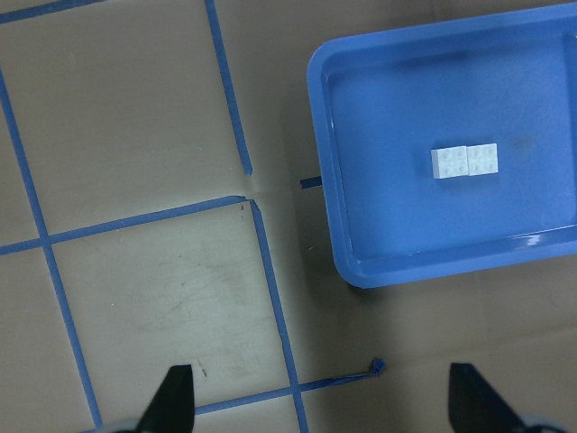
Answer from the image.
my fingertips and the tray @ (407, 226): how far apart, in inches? 13.8 inches
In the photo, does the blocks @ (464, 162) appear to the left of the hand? no
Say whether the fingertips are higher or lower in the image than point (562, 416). higher
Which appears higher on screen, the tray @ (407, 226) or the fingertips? the tray @ (407, 226)
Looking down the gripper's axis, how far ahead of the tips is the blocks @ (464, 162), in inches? 12.3 inches
